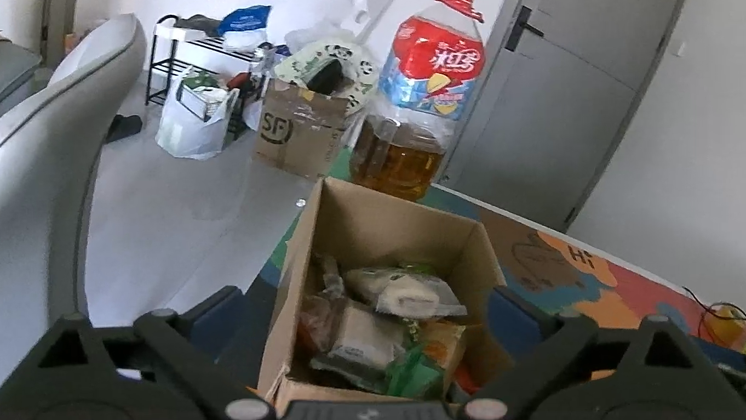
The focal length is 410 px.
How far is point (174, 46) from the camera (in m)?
2.012
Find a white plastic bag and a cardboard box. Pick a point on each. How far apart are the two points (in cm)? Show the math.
White plastic bag: pixel (184, 135), depth ≈ 168.9 cm
Cardboard box: pixel (303, 125), depth ≈ 181.8 cm
Gap across the image ≈ 53.3 cm
Depth gap = 181.8 - 168.9 = 12.9 cm
Distance = sqrt(gap across the image^2 + depth gap^2) = sqrt(53.3^2 + 12.9^2) = 54.8 cm
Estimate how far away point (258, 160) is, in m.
1.948
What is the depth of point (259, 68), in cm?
171.4
